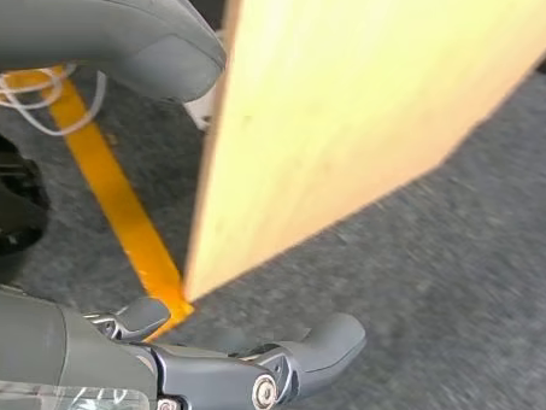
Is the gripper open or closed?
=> It's open.
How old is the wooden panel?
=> I can't tell its age from the photo.
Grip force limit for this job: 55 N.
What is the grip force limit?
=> 55 N.
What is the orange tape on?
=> The grey carpet.
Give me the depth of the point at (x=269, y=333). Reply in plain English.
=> The depth is 82.7 cm.
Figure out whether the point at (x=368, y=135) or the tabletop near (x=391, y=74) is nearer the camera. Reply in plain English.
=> Pretty sure it's the tabletop near (x=391, y=74).
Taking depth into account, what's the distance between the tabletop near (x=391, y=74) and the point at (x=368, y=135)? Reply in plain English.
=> My estimate is 12.5 cm.
